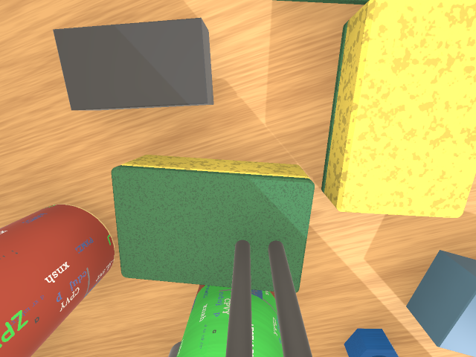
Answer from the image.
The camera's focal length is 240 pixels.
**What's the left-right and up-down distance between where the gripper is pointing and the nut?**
right by 8 centimeters and down by 10 centimeters

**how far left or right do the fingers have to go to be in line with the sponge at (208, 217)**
left by 3 centimeters

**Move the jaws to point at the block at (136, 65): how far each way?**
left by 6 centimeters and up by 9 centimeters

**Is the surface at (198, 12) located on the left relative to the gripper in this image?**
yes

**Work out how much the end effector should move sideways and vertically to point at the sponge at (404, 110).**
right by 7 centimeters and up by 7 centimeters

